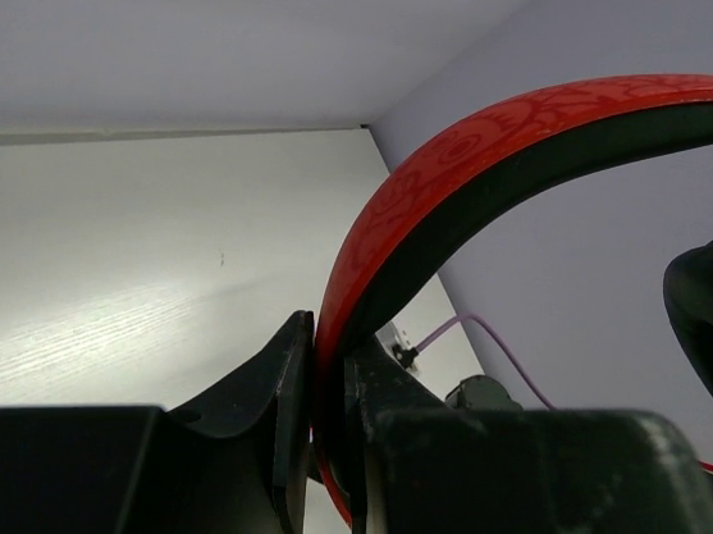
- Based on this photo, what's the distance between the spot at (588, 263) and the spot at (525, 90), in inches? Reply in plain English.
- roughly 12 inches
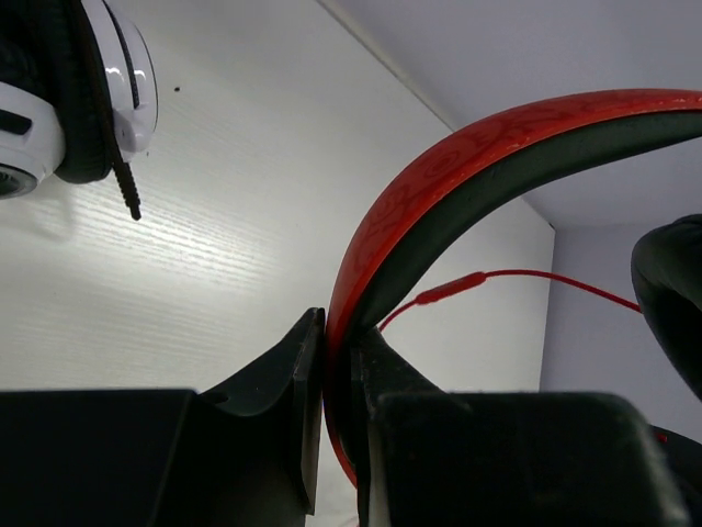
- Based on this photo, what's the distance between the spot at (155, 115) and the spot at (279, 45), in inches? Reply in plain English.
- roughly 8 inches
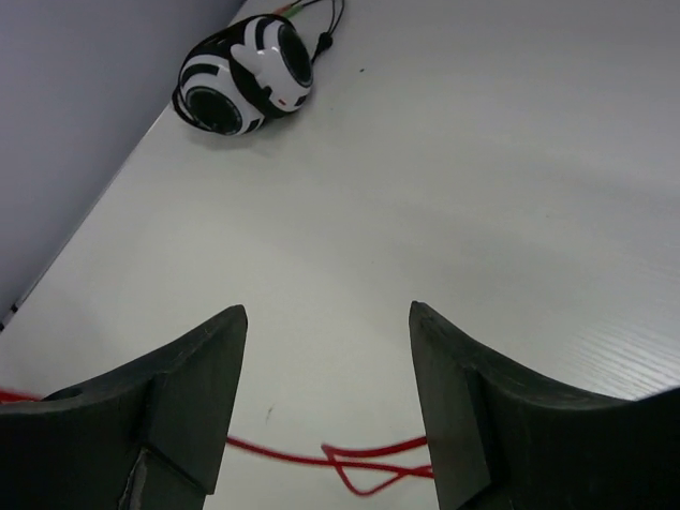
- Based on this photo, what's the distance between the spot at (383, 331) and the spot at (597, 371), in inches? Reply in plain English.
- roughly 6 inches
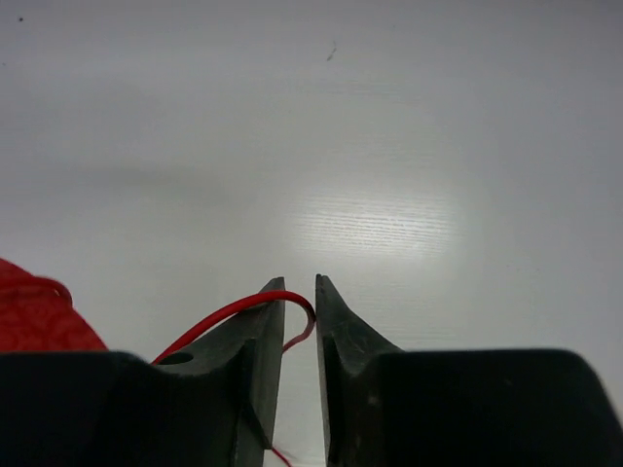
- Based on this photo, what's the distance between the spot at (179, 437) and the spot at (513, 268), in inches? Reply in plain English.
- roughly 15 inches
